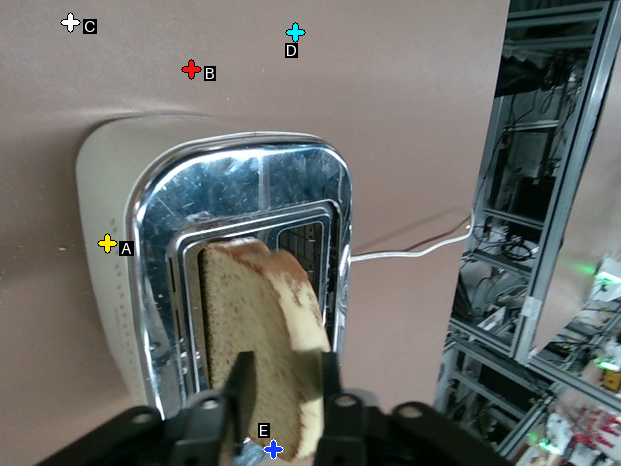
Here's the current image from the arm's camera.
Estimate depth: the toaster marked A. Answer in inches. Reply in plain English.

I'd estimate 8.1 in.

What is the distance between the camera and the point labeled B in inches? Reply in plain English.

It's roughly 13.1 in from the lens.

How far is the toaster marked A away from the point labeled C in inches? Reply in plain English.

Around 7.2 in, point to point.

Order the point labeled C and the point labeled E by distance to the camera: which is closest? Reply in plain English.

The nearer one is the point labeled E.

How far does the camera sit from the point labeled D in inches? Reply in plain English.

About 15.1 in from the camera.

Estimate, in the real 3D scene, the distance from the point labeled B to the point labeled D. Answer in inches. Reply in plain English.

About 4.7 in apart.

